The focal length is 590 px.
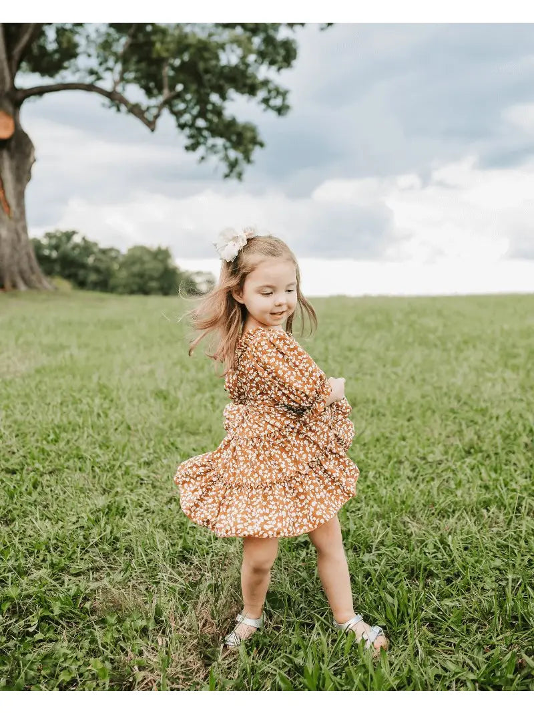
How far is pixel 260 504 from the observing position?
2125 mm

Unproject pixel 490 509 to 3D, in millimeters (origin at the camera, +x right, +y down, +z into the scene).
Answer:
(1206, 826, 3184)

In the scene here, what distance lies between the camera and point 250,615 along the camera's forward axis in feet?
7.70

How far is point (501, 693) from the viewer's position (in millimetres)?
2014

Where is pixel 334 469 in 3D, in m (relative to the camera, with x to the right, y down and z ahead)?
(0.26, 0.43, 2.27)

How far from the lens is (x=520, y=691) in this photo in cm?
204

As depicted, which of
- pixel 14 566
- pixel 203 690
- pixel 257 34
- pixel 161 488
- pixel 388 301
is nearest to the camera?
pixel 203 690

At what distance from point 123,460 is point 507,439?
2622 millimetres

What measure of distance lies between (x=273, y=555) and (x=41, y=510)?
5.29 ft

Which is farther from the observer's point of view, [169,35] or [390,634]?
[169,35]

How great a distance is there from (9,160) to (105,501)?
14.7m

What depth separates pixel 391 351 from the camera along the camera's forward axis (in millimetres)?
7070

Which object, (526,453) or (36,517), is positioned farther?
(526,453)

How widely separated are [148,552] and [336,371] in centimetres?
359

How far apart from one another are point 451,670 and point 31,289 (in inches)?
601

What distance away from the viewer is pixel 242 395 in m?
2.27

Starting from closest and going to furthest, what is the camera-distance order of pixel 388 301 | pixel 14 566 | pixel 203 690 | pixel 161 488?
pixel 203 690 < pixel 14 566 < pixel 161 488 < pixel 388 301

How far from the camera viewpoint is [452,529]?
298 cm

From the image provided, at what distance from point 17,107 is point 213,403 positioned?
553 inches

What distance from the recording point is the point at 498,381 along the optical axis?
5.46 meters

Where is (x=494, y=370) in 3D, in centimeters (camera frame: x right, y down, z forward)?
(232, 14, 601)

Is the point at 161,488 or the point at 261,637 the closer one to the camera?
the point at 261,637

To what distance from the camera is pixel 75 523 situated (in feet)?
10.1
